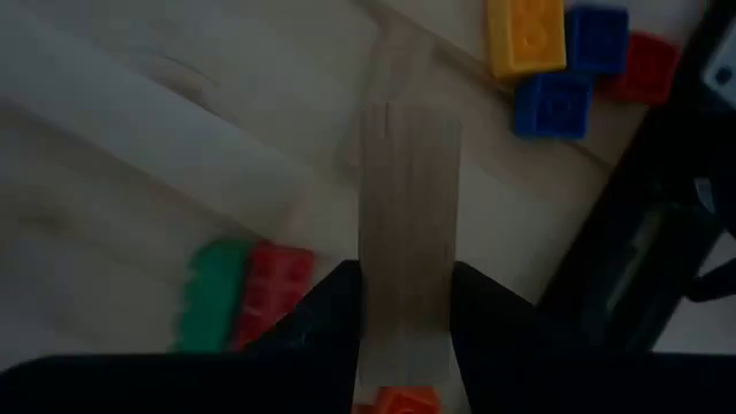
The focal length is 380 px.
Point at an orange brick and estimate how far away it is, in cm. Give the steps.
Pixel: (524, 21)
Opposite edges: (489, 39), (564, 37)
Size in the image = √((564 − 489)² + (39 − 37)²) = 75 px
Physical size ≈ 3.7 cm
Distance = focal length × physical size ÷ size in the image = 380 × 3.7 ÷ 75 = 18.7 cm
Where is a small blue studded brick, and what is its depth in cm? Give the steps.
Pixel: (553, 98)
Opposite edges: (515, 103), (589, 107)
Size in the image = √((589 − 515)² + (107 − 103)²) = 74 px
Physical size ≈ 3.8 cm
Distance = focal length × physical size ÷ size in the image = 380 × 3.8 ÷ 74 = 19.5 cm
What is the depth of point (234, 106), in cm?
19.1
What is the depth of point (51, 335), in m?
0.191
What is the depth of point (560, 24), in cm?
18.9
